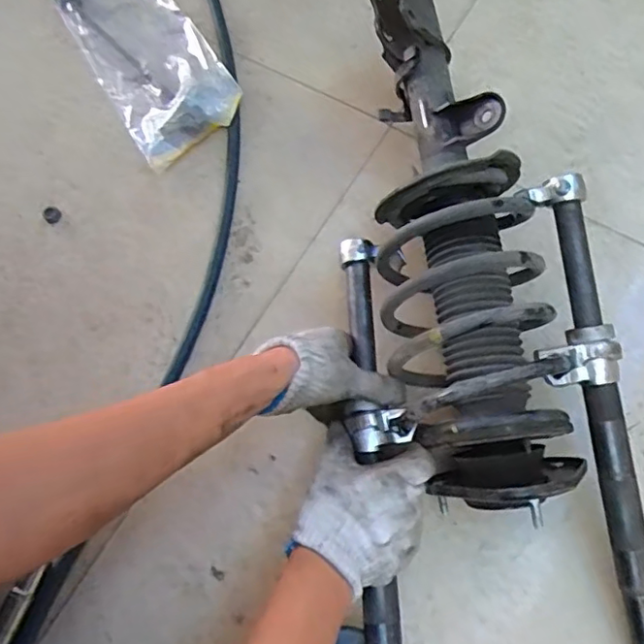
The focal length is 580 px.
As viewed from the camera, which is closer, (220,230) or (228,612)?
(228,612)

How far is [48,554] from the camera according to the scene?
378 mm

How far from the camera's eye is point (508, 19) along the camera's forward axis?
0.762 meters

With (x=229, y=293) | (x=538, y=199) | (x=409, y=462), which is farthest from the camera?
(x=229, y=293)

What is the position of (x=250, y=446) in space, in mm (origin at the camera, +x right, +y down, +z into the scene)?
(-73, 128, 611)

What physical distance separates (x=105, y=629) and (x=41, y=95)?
649mm

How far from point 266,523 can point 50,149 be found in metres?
0.527

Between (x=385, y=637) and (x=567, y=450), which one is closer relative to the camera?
(x=385, y=637)

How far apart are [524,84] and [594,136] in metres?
0.110

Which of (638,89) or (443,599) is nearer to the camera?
(443,599)

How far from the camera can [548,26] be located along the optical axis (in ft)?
2.470

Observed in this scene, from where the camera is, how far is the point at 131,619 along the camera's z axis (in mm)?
574

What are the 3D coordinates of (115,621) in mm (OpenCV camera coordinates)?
(-194, 282, 574)

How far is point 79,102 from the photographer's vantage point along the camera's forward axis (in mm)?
777

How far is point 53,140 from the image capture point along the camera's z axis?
2.461 feet

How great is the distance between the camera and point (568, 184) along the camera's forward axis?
1.713ft

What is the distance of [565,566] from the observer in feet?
1.812

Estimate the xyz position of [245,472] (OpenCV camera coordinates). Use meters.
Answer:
(-0.077, 0.154, 0.610)

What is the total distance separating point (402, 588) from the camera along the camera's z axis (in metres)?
0.563

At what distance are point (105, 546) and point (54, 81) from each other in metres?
0.595

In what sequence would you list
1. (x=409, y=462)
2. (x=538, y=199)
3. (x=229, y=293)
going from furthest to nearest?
(x=229, y=293) > (x=538, y=199) > (x=409, y=462)

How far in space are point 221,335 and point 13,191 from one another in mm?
320

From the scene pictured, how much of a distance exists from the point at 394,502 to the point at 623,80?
0.621 m
